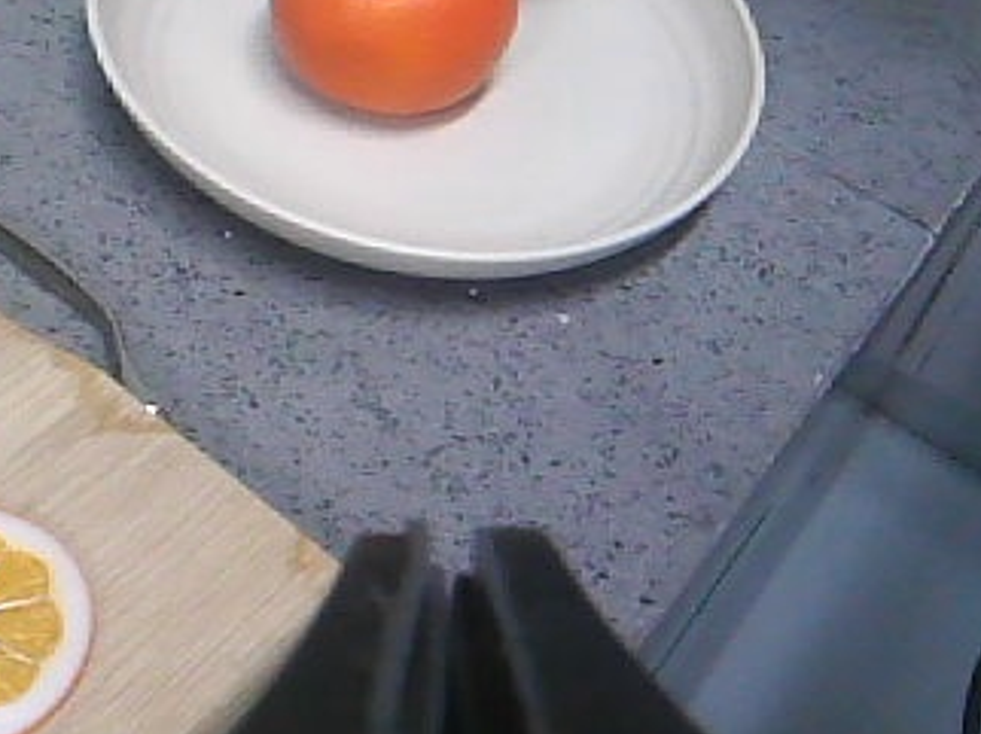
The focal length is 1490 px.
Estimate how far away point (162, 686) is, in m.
0.294
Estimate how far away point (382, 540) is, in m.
0.119
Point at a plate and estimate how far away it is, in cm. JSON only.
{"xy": [616, 114], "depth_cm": 45.6}
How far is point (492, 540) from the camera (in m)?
0.121
